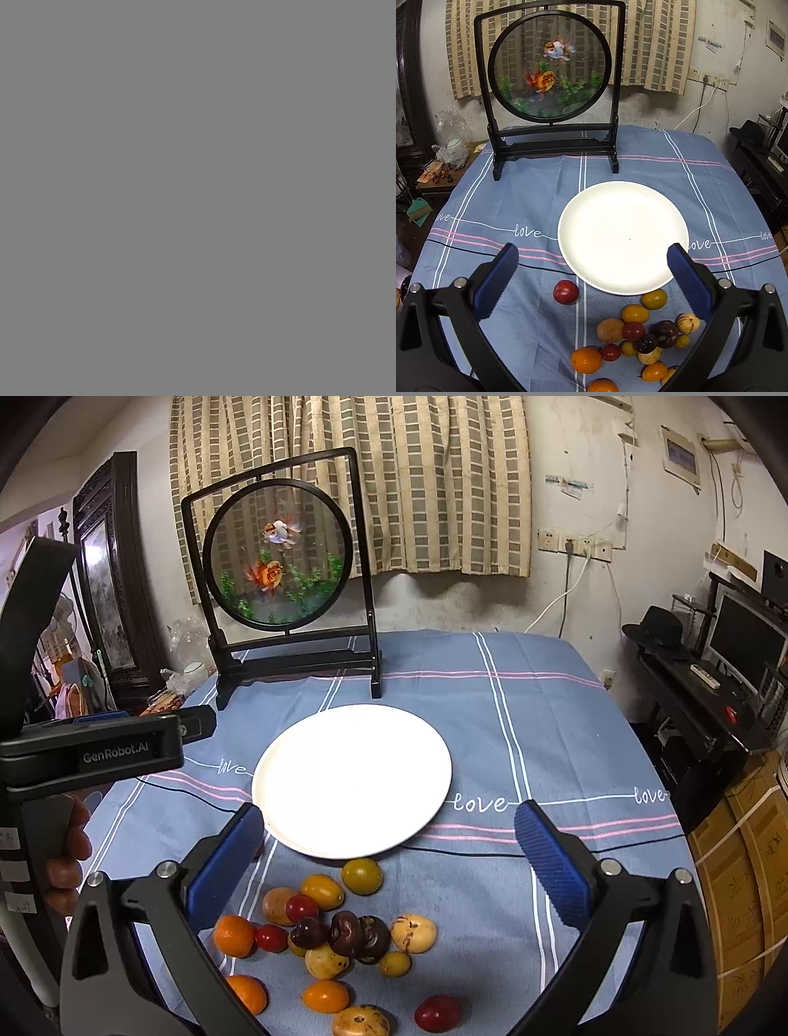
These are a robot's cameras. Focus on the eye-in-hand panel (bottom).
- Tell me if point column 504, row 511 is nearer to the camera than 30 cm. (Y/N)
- N
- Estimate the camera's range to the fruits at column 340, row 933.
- The fruits at column 340, row 933 sit 19.5 cm from the camera.
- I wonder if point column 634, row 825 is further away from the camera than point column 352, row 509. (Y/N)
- N
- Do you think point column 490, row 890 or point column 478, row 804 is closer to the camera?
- When point column 490, row 890 and point column 478, row 804 are compared by distance to the camera, the closer is point column 490, row 890.
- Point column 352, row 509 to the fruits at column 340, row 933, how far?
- Between point column 352, row 509 and the fruits at column 340, row 933, the distance is 109.1 cm.
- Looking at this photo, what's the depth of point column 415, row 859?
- The camera depth at point column 415, row 859 is 29.6 cm.
